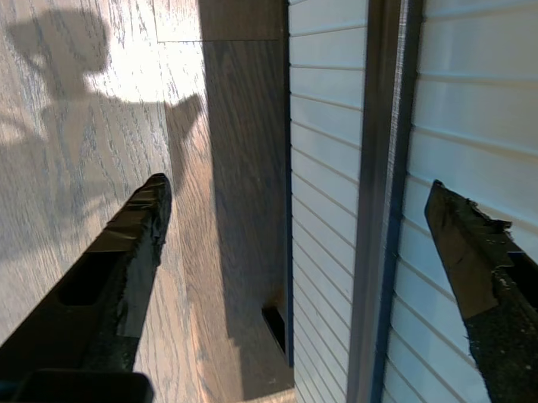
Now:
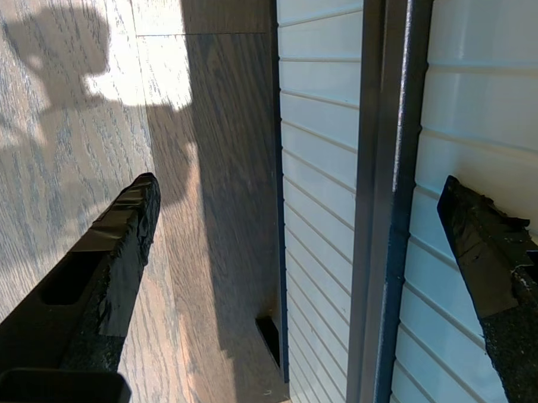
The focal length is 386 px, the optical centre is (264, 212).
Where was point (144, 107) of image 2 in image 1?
[163, 107]
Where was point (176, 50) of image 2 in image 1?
[194, 55]
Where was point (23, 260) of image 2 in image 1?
[48, 248]
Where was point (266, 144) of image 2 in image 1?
[275, 144]
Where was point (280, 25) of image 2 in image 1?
[291, 35]
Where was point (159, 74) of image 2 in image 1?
[177, 77]
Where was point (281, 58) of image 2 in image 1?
[292, 65]
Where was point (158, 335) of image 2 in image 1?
[170, 322]
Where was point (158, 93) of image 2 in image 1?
[176, 94]
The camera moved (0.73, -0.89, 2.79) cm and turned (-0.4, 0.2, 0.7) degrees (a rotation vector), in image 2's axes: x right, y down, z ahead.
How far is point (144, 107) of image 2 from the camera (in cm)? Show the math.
Same point in image 1: (163, 107)
Lens distortion: small
Corrected for the turn = (163, 107) rotated by (0.4, -0.2, -0.7) degrees = (160, 105)
Parallax in x = 160 - 144 = 16 px
Pixels from centre = 160 - 264 = -104 px
Depth = (focal length * move right - pixels from centre * move ahead) / parallax = (386 * 0.73 - (-104) * 2.79) / 16 = (281.78 - (-290.16)) / 16 = 571.94 / 16 = 35.7 cm
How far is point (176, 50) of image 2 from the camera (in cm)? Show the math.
Same point in image 1: (194, 55)
Lens distortion: small
Corrected for the turn = (194, 55) rotated by (0.4, -0.2, -0.7) degrees = (190, 53)
Parallax in x = 190 - 176 = 14 px
Pixels from centre = 190 - 264 = -74 px
Depth = (focal length * move right - pixels from centre * move ahead) / parallax = (386 * 0.73 - (-74) * 2.79) / 14 = (281.78 - (-206.46)) / 14 = 488.24 / 14 = 34.9 cm
